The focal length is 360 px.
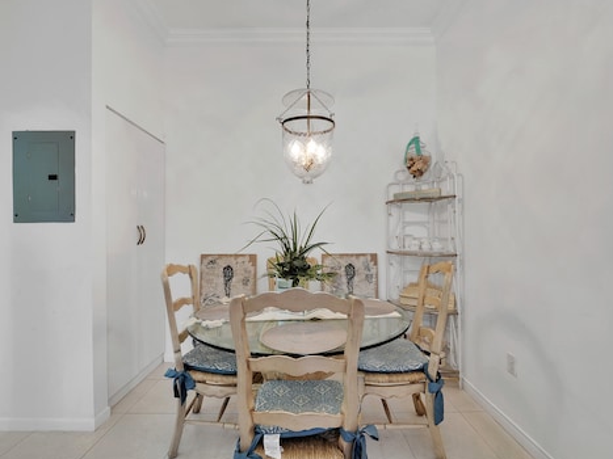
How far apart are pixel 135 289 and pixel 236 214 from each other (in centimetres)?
109

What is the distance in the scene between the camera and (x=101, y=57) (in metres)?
2.40

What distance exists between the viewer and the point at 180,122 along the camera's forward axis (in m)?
3.49

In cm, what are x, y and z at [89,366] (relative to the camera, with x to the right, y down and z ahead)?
(-137, 86, 231)

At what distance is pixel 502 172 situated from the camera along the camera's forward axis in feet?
7.87

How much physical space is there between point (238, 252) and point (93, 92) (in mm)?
1761

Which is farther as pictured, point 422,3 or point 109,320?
point 422,3

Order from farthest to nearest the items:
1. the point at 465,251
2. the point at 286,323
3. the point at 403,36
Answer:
the point at 403,36 → the point at 465,251 → the point at 286,323

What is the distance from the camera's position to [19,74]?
2286mm

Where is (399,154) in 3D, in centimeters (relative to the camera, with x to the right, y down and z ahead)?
(89, -73, 350)

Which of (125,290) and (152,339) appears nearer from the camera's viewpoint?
(125,290)

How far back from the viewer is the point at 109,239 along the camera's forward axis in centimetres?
254

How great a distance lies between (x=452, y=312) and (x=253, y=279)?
1728mm

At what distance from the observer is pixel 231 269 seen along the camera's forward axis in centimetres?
342

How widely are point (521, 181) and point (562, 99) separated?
516mm

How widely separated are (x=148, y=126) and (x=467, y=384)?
3.40 metres

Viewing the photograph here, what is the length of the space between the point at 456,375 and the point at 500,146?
72.3 inches

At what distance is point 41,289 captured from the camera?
2305 mm

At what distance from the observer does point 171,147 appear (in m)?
3.48

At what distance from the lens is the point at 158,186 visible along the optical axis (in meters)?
3.34

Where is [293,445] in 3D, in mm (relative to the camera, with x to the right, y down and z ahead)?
(-50, 809, 1386)

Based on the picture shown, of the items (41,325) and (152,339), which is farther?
(152,339)

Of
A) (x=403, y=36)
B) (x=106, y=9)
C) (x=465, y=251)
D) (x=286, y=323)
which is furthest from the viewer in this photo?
(x=403, y=36)
